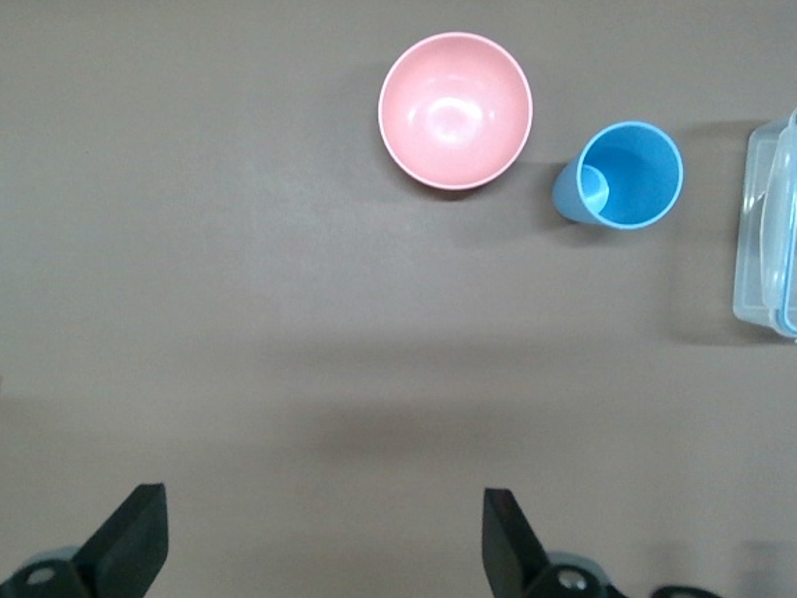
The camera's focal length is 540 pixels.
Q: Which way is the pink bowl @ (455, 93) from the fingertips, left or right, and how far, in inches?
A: The left-right offset of the pink bowl @ (455, 93) with respect to the end effector is 3.9 in to the right.
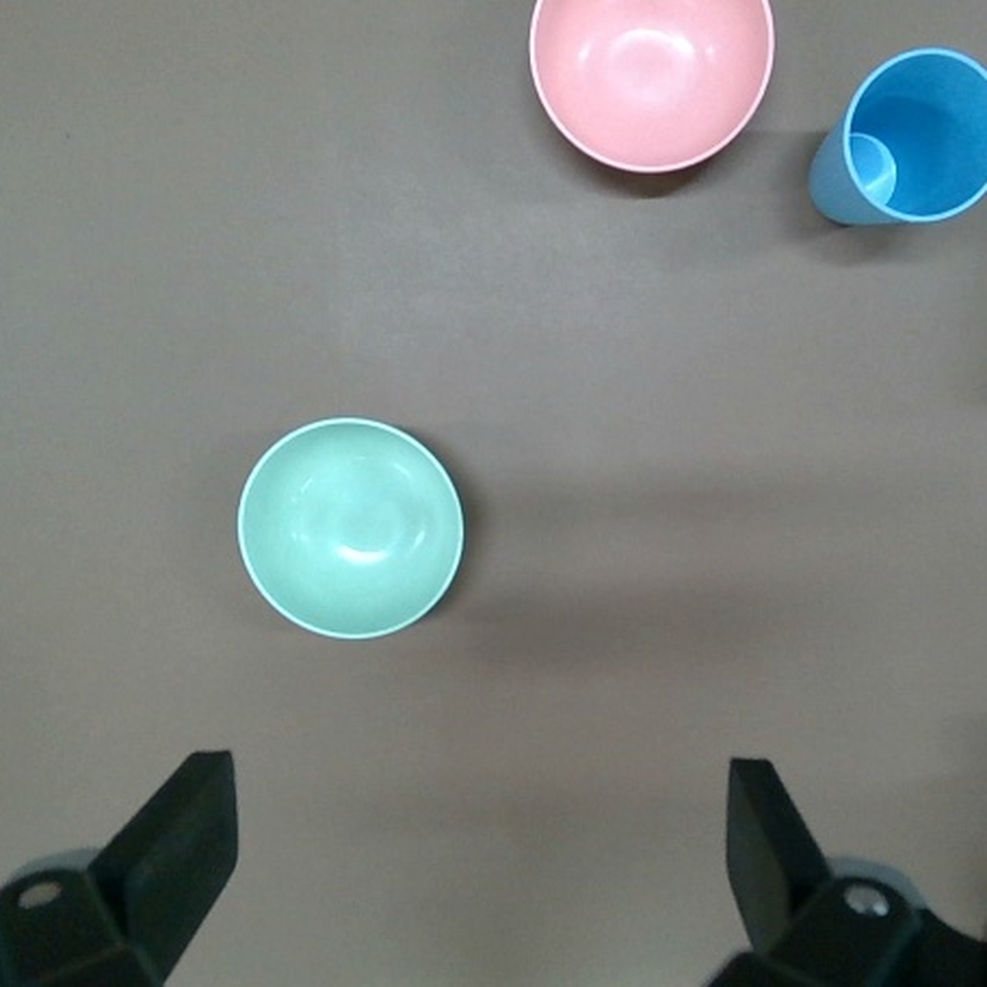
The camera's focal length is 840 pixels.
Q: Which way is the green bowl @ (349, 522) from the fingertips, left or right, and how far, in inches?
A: The left-right offset of the green bowl @ (349, 522) with respect to the end effector is 4.5 in to the left.
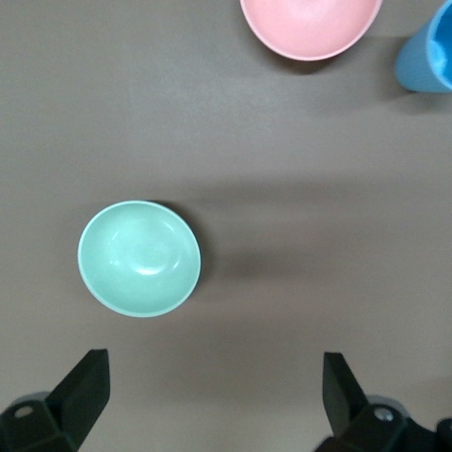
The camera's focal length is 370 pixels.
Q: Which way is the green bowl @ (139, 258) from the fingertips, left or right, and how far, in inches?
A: The left-right offset of the green bowl @ (139, 258) with respect to the end effector is 4.5 in to the left.
